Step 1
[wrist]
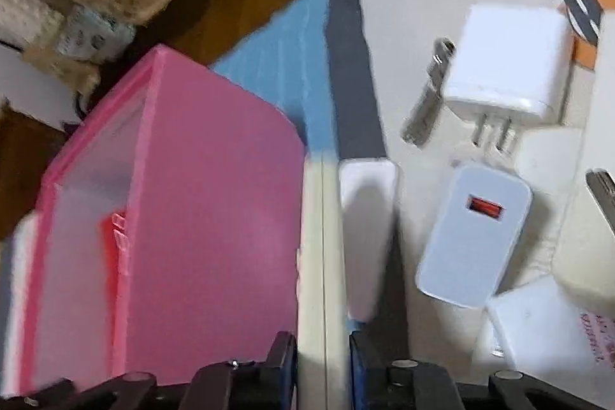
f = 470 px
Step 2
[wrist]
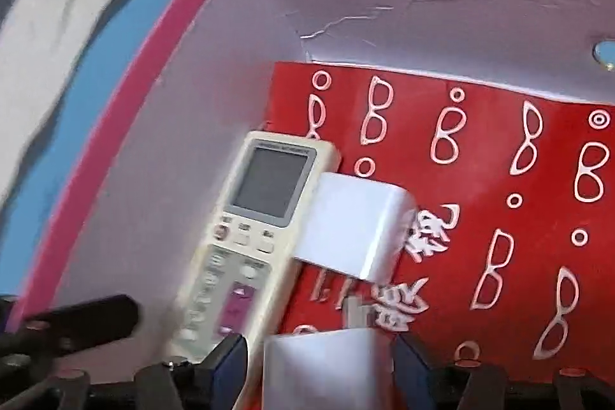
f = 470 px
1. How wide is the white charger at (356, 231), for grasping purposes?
approx. 4.3 cm
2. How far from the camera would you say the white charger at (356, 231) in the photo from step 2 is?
approx. 19.1 cm
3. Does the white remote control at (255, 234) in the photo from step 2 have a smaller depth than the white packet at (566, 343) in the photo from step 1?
nope
